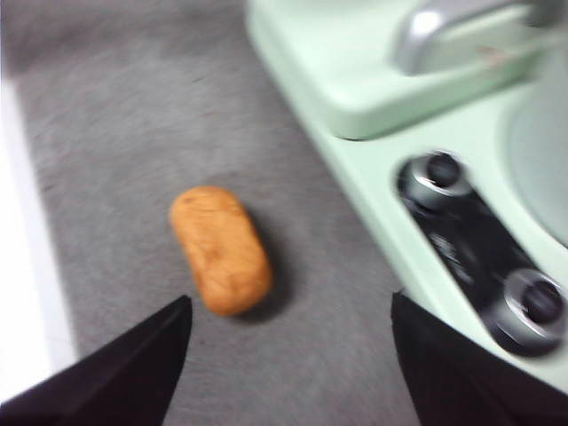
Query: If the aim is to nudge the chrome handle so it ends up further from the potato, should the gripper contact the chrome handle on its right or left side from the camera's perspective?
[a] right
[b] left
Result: [b] left
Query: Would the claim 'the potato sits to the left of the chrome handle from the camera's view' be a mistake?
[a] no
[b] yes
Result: [a] no
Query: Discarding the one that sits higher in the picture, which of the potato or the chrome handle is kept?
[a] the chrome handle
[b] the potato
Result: [b] the potato
